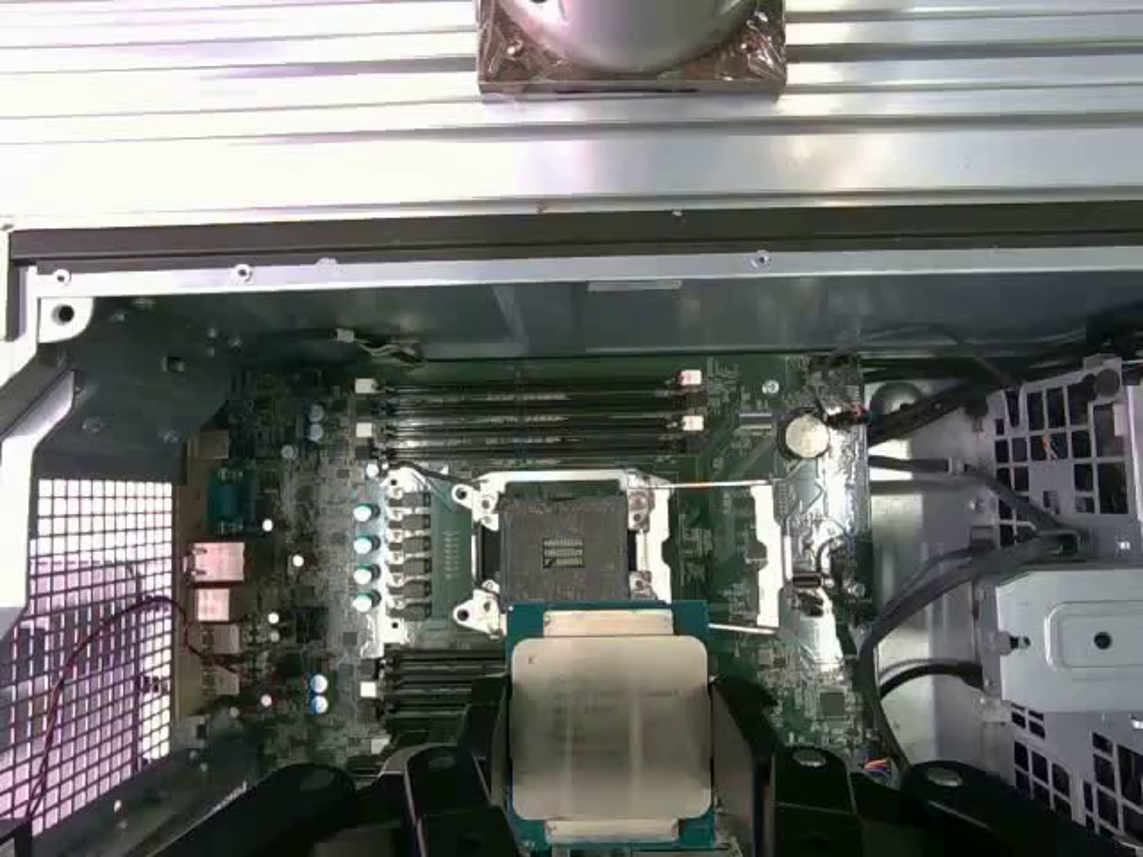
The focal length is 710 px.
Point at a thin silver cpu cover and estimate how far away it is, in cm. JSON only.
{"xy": [609, 709], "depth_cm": 15.3}
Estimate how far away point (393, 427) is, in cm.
33.0
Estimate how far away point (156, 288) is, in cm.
18.9
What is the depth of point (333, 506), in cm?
33.2
